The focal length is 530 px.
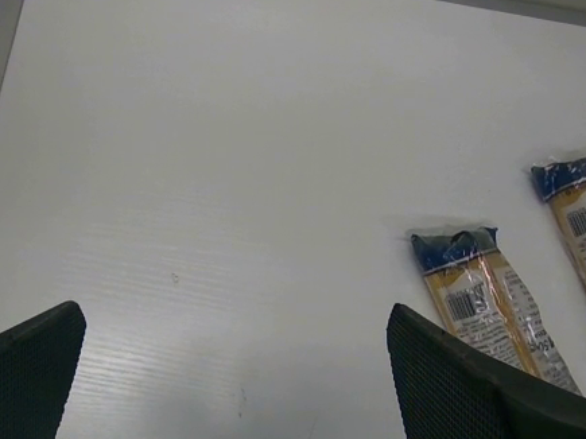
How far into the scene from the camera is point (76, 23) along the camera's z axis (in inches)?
16.82

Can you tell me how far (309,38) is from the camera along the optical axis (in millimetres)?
462

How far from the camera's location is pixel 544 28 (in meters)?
0.508

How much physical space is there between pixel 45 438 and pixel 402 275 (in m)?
0.329

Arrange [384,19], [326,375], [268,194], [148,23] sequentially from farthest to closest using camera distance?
[384,19] → [148,23] → [268,194] → [326,375]

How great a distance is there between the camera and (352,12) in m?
0.477

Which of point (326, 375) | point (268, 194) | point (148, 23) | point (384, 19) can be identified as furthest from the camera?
point (384, 19)

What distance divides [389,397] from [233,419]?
11.5 centimetres

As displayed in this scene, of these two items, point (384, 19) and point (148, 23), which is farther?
point (384, 19)

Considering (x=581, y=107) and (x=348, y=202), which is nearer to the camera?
(x=348, y=202)

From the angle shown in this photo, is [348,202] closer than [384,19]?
Yes

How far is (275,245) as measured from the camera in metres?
0.401

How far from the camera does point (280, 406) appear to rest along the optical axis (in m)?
0.367

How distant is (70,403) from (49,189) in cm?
15.6

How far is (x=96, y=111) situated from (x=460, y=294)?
1.007 ft

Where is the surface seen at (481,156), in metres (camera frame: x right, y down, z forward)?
(0.156, -0.051, 0.456)

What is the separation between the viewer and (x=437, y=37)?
485 millimetres

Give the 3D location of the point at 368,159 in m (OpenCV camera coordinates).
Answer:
(0.060, -0.048, 0.437)

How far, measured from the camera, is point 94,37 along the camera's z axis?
1.400 ft

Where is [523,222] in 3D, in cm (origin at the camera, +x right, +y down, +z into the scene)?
(18.7, 0.3, 44.5)

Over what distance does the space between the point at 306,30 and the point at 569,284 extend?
30.1cm

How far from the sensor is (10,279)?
1.178 ft

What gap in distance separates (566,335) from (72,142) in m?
0.412
